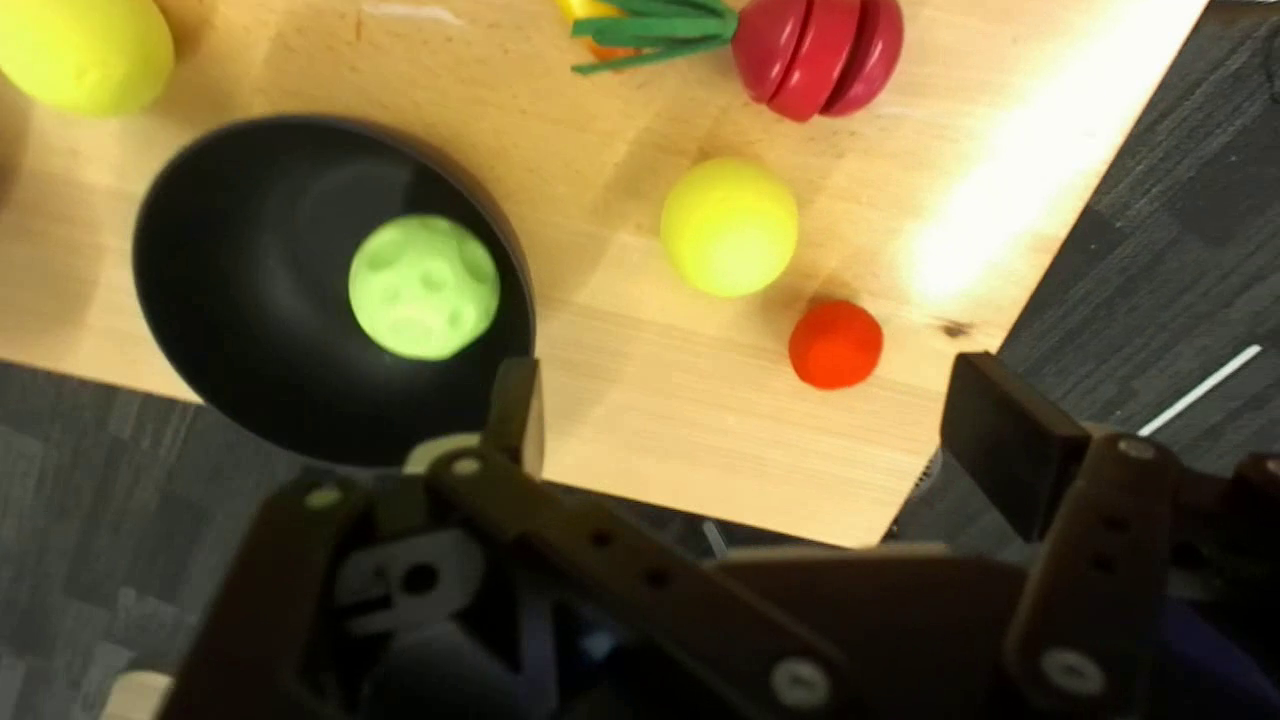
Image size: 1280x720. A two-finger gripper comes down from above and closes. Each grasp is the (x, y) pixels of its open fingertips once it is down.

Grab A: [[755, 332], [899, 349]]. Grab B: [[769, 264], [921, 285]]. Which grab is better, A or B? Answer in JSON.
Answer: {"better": "A", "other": "slips"}

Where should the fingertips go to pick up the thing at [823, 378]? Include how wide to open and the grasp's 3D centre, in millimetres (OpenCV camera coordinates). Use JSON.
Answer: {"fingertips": [[767, 350], [896, 307]], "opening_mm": 66, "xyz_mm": [94, -17, 368]}

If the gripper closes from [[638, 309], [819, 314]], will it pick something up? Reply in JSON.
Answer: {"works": false, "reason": "misses"}

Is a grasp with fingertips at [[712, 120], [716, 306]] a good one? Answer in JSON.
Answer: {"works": true}

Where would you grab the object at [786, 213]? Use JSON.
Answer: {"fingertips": [[639, 234], [820, 203]]}

